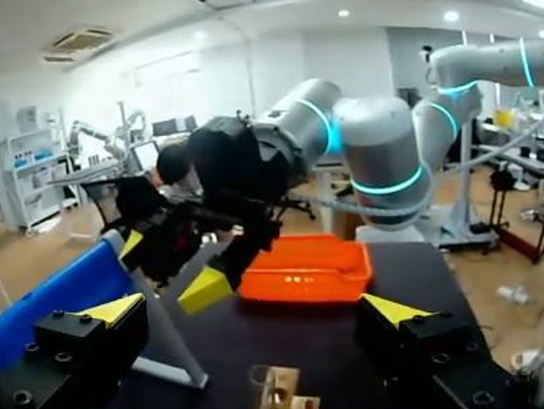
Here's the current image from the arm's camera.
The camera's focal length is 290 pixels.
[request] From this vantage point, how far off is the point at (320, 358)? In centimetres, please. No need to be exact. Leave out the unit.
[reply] 44
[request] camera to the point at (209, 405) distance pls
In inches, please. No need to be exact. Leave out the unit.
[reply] 14
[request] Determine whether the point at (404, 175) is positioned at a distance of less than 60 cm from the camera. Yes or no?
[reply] Yes
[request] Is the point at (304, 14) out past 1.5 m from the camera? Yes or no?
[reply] Yes
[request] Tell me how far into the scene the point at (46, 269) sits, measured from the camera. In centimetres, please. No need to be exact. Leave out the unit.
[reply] 214
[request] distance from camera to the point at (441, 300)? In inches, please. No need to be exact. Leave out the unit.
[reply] 20
